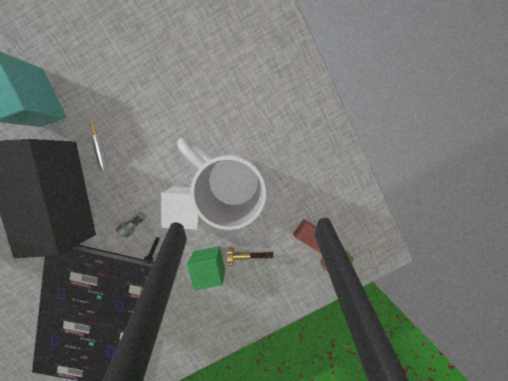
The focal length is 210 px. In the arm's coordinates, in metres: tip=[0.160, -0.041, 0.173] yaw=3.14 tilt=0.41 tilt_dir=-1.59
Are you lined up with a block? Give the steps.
Block: pixel (307, 234)
Spot straight below the gripper: (248, 181)
Offset right in the picture: about 0.073 m
Offset up in the picture: about -0.069 m
Picture right, in the arm's axes = (cos(yaw), sin(yaw)) = (cos(3.14), sin(3.14)) = (-1.000, 0.002)
Picture up, in the arm's axes = (-sin(yaw), cos(yaw)) = (-0.002, -1.000)
Move = offset right * picture right + offset up * picture up = 0.073 * (-1.000, 0.002) + (-0.069) * (-0.002, -1.000) = (-0.073, 0.069) m
Target = tip + move = (0.160, -0.041) + (-0.073, 0.069) = (0.087, 0.028) m
Length of the move = sqrt((-0.073)^2 + 0.069^2) = 0.100 m
Lined up (within 0.02 m)? 0.100 >= 0.02, so no
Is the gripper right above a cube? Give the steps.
Cube: pixel (179, 208)
Spot straight below the gripper: (248, 181)
Offset right in the picture: about -0.077 m
Offset up in the picture: about -0.023 m
Picture right, in the arm's axes = (cos(yaw), sin(yaw)) = (cos(3.14), sin(3.14)) = (-1.000, 0.002)
Picture up, in the arm's axes = (-sin(yaw), cos(yaw)) = (-0.002, -1.000)
Move = offset right * picture right + offset up * picture up = -0.077 * (-1.000, 0.002) + (-0.023) * (-0.002, -1.000) = (0.077, 0.023) m
Target = tip + move = (0.160, -0.041) + (0.077, 0.023) = (0.237, -0.018) m
Length of the move = sqrt(0.077^2 + 0.023^2) = 0.080 m
Lined up (within 0.02 m)? 0.080 >= 0.02, so no
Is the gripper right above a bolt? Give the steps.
Bolt: pixel (246, 255)
Spot straight below the gripper: (248, 181)
Offset right in the picture: about -0.005 m
Offset up in the picture: about -0.094 m
Picture right, in the arm's axes = (cos(yaw), sin(yaw)) = (cos(3.14), sin(3.14)) = (-1.000, 0.002)
Picture up, in the arm's axes = (-sin(yaw), cos(yaw)) = (-0.002, -1.000)
Move = offset right * picture right + offset up * picture up = -0.005 * (-1.000, 0.002) + (-0.094) * (-0.002, -1.000) = (0.005, 0.094) m
Target = tip + move = (0.160, -0.041) + (0.005, 0.094) = (0.165, 0.053) m
Length of the move = sqrt(0.005^2 + 0.094^2) = 0.094 m
Lined up (within 0.02 m)? 0.094 >= 0.02, so no
